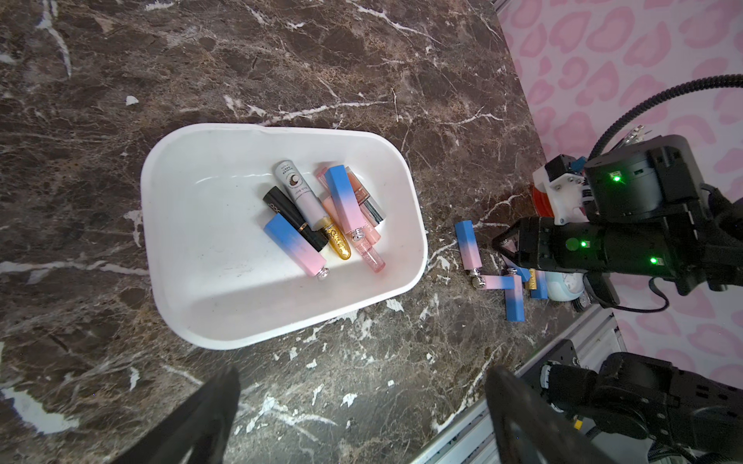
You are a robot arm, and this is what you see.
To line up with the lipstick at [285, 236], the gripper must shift left.
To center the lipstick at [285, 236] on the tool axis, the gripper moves 3.1 inches to the left and 1.4 inches down.
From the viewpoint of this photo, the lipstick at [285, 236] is 10.3 inches away.
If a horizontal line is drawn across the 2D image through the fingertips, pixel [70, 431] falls below it.
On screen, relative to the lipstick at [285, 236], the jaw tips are lower.
